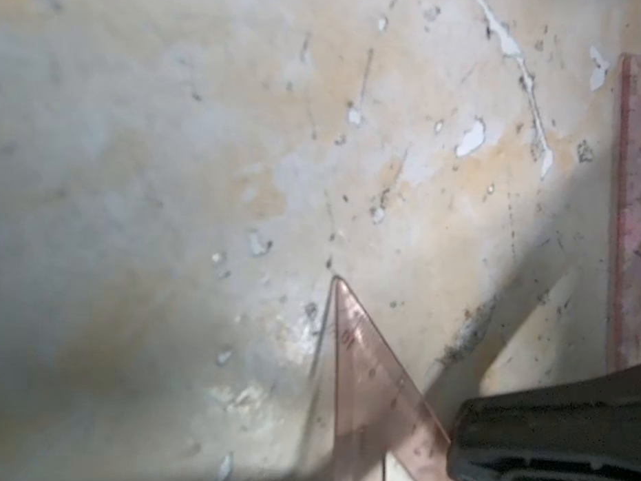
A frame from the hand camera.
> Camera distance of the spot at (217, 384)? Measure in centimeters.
Somewhere near 8 centimeters.
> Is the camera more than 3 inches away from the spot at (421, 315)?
yes
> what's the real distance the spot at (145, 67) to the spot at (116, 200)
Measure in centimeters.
My estimate is 2 centimeters.
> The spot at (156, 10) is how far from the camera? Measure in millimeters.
Close to 73 millimeters.
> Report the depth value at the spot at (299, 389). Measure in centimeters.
9 centimeters from the camera.
